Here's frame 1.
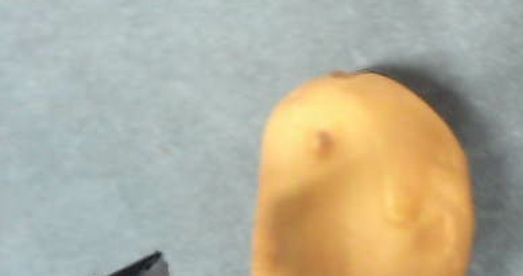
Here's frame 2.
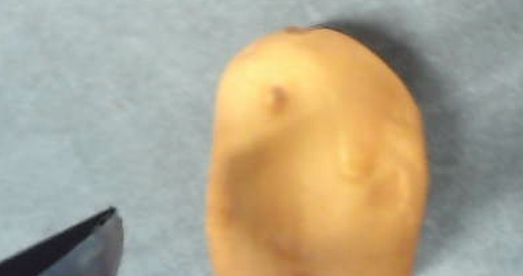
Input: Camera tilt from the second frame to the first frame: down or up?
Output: up
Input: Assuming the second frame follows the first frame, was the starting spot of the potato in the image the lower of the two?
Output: yes
